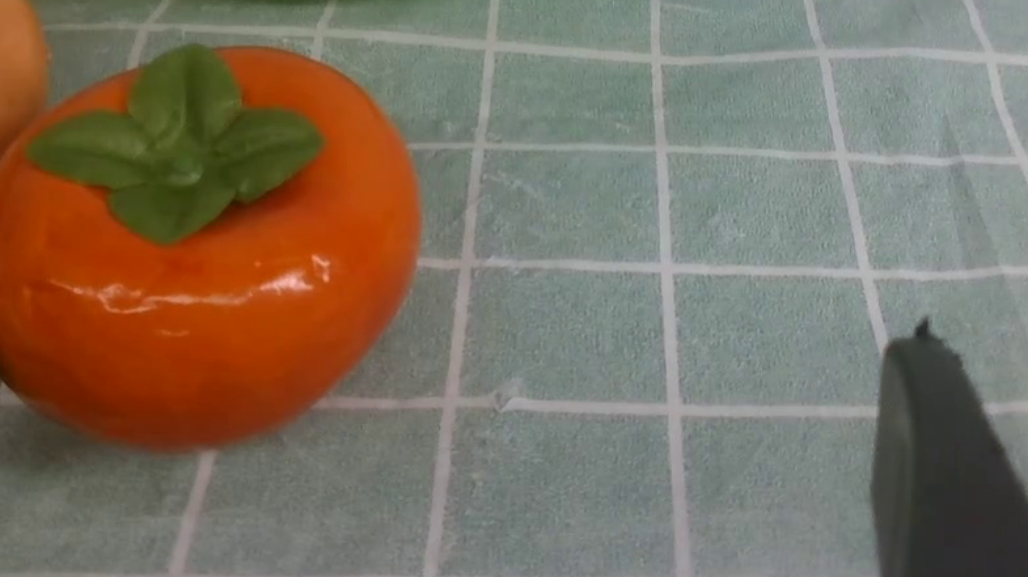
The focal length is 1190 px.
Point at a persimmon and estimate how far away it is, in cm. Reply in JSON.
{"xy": [191, 244], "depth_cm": 21.3}
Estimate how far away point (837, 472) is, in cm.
24.7
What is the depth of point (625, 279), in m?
0.285
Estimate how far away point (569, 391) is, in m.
0.260
